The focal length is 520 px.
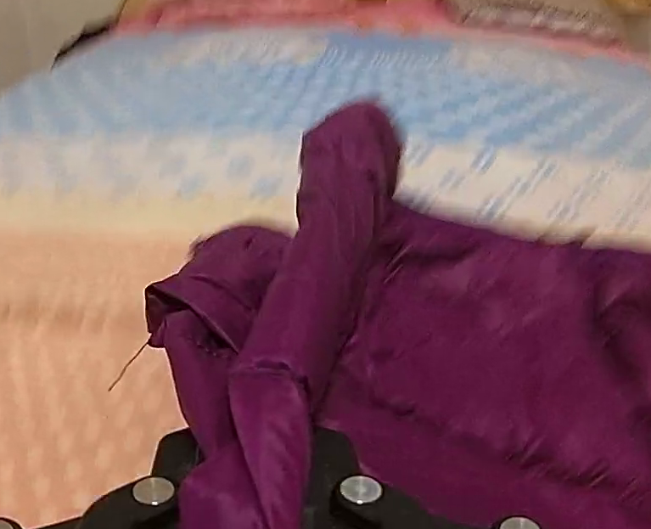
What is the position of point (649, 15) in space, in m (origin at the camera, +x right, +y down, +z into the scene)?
(1.231, -0.883, 1.498)

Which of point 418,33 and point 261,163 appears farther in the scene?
point 418,33

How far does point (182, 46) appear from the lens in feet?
3.32

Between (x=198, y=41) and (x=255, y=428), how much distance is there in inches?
44.38

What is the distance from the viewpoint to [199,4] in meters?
1.23

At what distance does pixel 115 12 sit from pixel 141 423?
6.221 ft

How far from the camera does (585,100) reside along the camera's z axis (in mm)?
786

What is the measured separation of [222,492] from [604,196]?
53.7 centimetres

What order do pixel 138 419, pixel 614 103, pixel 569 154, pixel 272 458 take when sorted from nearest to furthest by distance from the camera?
pixel 272 458 < pixel 138 419 < pixel 569 154 < pixel 614 103

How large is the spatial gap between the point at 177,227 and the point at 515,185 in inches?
12.98

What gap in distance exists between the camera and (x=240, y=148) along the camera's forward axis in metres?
0.55

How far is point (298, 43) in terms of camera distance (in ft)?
3.30

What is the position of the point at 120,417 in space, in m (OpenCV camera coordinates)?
(-0.106, 0.082, 0.252)

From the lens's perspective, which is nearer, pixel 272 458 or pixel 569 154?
pixel 272 458

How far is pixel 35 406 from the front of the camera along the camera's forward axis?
0.25m

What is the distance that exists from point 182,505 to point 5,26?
218.7cm

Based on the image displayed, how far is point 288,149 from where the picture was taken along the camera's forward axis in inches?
21.71

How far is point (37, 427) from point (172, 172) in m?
0.32

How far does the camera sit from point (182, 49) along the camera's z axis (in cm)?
98.2

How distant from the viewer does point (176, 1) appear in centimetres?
123.4

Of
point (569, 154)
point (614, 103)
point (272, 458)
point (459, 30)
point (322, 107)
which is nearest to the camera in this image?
point (272, 458)

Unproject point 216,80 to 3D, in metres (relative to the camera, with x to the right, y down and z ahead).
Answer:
(-0.167, -0.294, 0.783)

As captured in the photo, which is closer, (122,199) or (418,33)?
(122,199)
